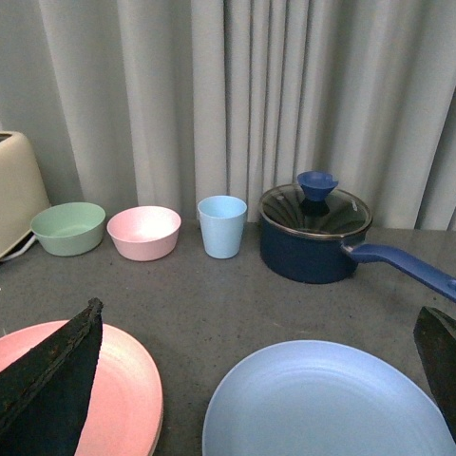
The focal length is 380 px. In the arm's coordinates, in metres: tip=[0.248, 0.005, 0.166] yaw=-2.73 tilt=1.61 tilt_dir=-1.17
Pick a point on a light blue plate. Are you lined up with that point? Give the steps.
Light blue plate: pixel (329, 404)
Going straight down, the gripper lands: below the picture
Error right in the picture ≈ 0.090 m
Error up in the picture ≈ 0.174 m
Picture right, in the arm's axes = (cos(yaw), sin(yaw)) = (cos(-2.73), sin(-2.73)) = (-0.916, -0.400)
Picture up, in the arm's axes = (-sin(yaw), cos(yaw)) = (0.400, -0.916)
Move = error right * picture right + error up * picture up = 0.090 * (-0.916, -0.400) + 0.174 * (0.400, -0.916) = (-0.013, -0.195) m
Target = tip + move = (0.248, 0.005) + (-0.013, -0.195) = (0.235, -0.190) m
Distance to move = sqrt((-0.013)^2 + (-0.195)^2) = 0.195 m
Lined up (within 0.02 m)? 0.195 >= 0.02, so no
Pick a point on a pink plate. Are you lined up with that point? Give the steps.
Pink plate: pixel (124, 381)
Going straight down, the gripper lands: below the picture
Error right in the picture ≈ -0.117 m
Error up in the picture ≈ 0.192 m
Picture right, in the arm's axes = (cos(yaw), sin(yaw)) = (cos(-2.73), sin(-2.73)) = (-0.916, -0.400)
Picture up, in the arm's axes = (-sin(yaw), cos(yaw)) = (0.400, -0.916)
Move = error right * picture right + error up * picture up = -0.117 * (-0.916, -0.400) + 0.192 * (0.400, -0.916) = (0.184, -0.129) m
Target = tip + move = (0.248, 0.005) + (0.184, -0.129) = (0.432, -0.124) m
Distance to move = sqrt(0.184^2 + (-0.129)^2) = 0.225 m
Lined up (within 0.02 m)? 0.225 >= 0.02, so no
